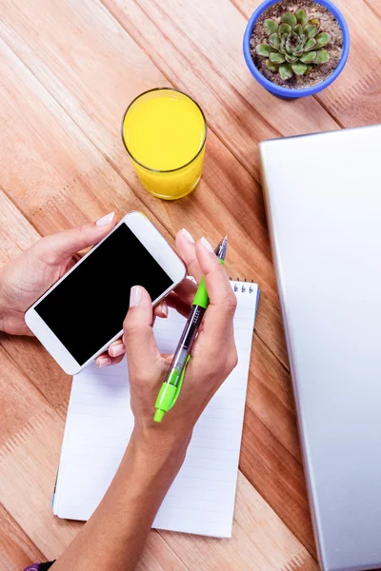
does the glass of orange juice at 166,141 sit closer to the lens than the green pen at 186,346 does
No

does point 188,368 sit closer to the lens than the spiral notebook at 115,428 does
Yes

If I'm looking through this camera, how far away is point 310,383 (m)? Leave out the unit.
0.534

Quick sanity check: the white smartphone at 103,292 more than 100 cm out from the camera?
No

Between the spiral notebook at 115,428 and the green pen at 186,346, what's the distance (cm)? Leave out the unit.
14.5

